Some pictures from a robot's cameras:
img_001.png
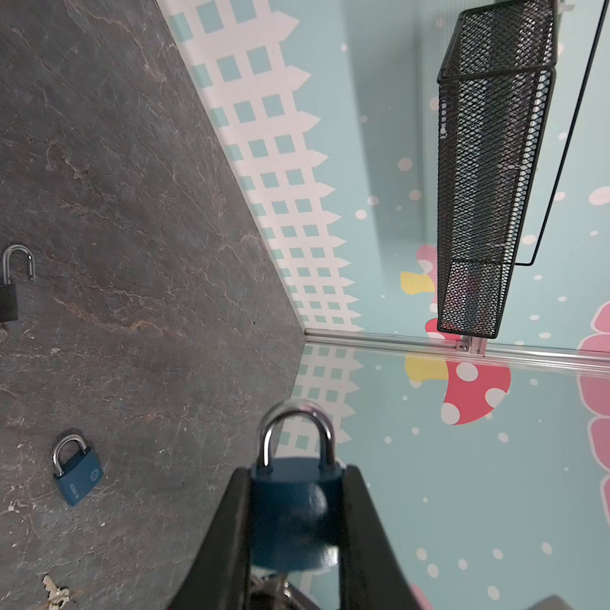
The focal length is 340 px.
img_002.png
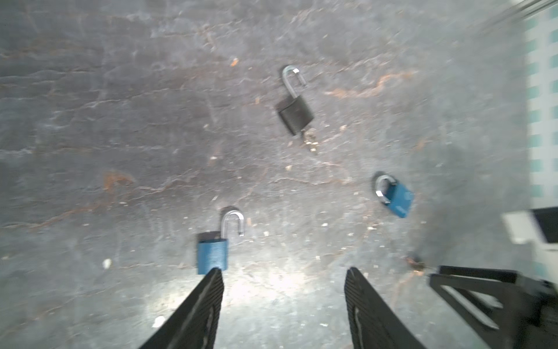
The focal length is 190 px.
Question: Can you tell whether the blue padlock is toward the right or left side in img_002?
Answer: Right

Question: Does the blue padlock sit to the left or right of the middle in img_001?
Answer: Left

